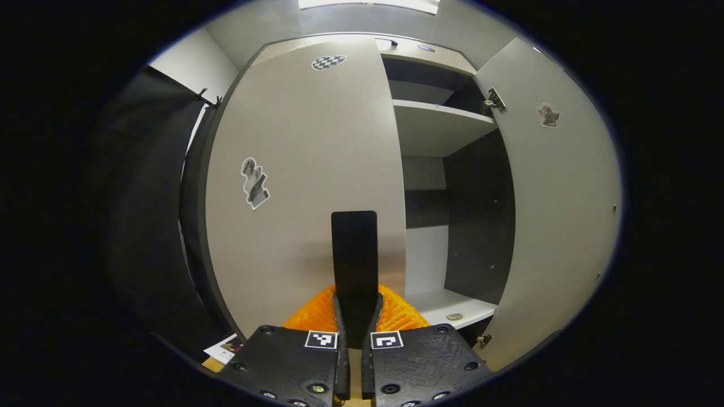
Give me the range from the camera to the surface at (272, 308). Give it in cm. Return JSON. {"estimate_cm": 16.1}
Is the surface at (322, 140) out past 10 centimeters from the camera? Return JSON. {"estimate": true}
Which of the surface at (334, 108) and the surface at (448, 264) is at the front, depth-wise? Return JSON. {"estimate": "surface at (334, 108)"}
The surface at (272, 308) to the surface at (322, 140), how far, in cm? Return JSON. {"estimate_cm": 22.5}
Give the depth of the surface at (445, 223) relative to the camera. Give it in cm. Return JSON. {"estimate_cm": 51.6}
